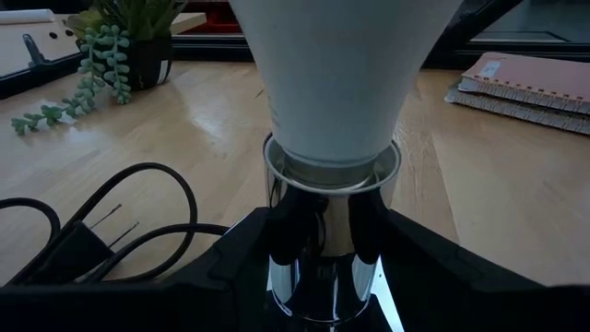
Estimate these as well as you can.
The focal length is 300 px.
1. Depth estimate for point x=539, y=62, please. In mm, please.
306 millimetres
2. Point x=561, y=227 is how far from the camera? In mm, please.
157 millimetres
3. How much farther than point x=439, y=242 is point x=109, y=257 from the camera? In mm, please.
68 millimetres
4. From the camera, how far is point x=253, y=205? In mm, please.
180 millimetres
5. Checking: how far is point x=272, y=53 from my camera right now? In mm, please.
64 millimetres
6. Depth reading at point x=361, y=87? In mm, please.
63 millimetres
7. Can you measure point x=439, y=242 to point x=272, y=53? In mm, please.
62 millimetres
